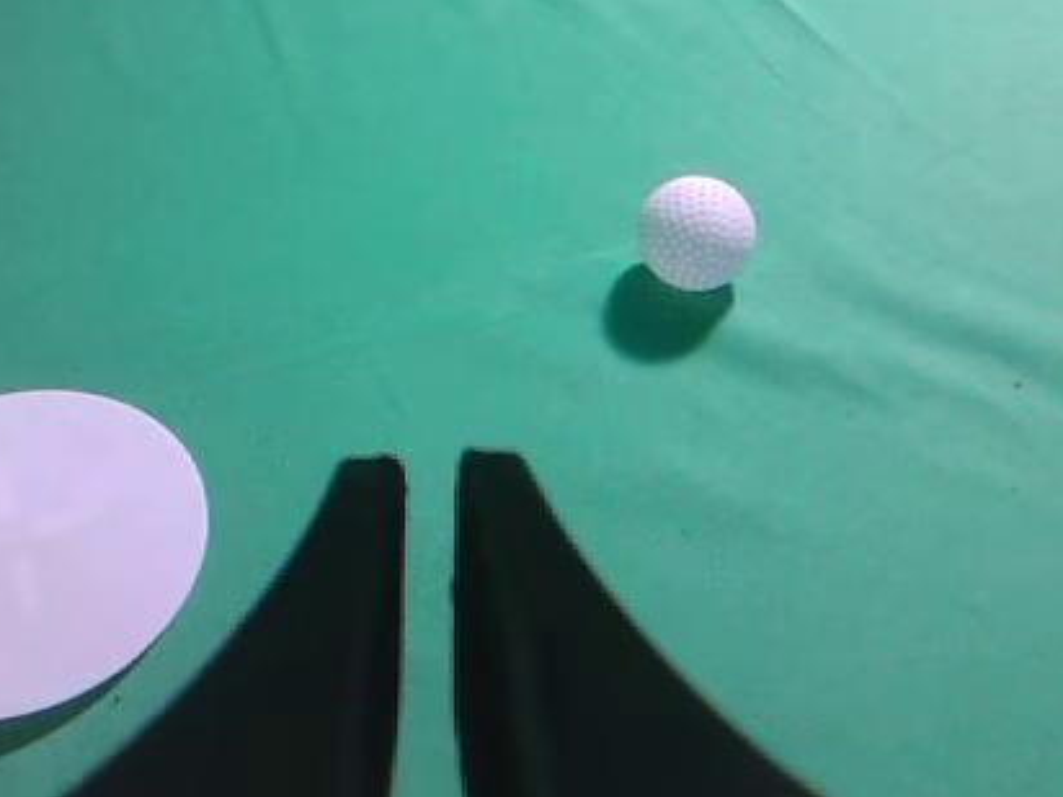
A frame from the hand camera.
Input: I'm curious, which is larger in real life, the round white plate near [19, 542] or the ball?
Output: The round white plate.
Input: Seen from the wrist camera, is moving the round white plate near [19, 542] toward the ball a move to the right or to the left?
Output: Right.
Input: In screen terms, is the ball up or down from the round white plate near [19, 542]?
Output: Up.
